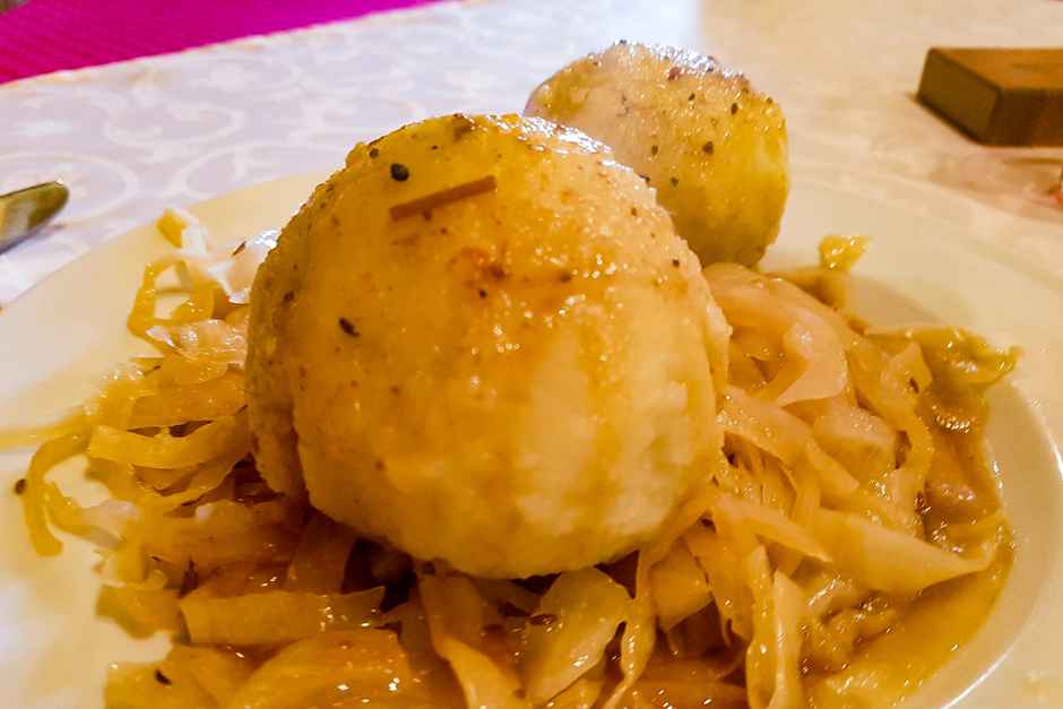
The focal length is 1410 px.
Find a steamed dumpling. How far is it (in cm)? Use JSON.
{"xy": [485, 349], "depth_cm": 20.1}
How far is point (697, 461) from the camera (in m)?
0.217
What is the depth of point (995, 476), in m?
0.268
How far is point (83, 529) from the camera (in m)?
0.230
